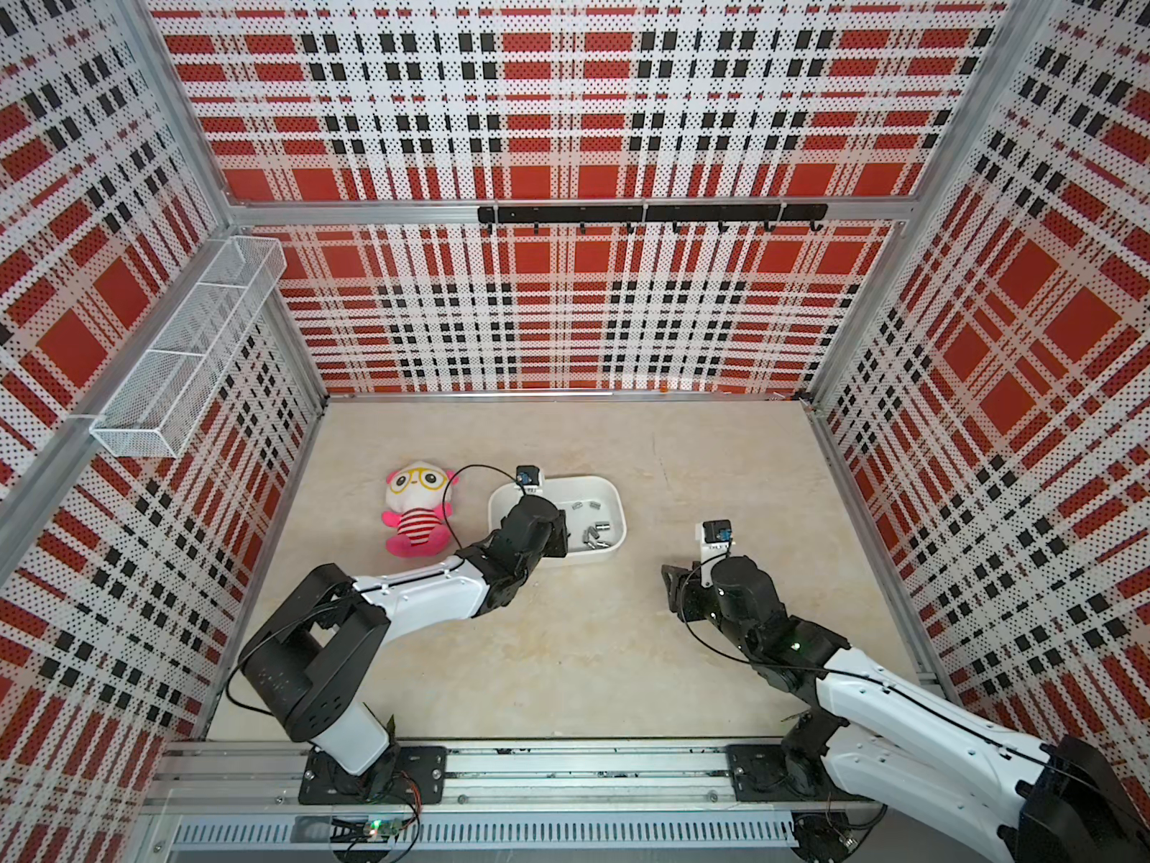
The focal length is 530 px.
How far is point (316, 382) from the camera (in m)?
1.242
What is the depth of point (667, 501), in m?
1.050
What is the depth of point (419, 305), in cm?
109.8
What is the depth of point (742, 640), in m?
0.650
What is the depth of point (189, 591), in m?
0.833
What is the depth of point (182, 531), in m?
0.818
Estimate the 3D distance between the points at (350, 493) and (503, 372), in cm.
44.8
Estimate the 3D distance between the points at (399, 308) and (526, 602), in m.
0.651
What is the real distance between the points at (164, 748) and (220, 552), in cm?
29.4
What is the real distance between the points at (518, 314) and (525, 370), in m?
0.168
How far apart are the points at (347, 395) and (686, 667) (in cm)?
95.5
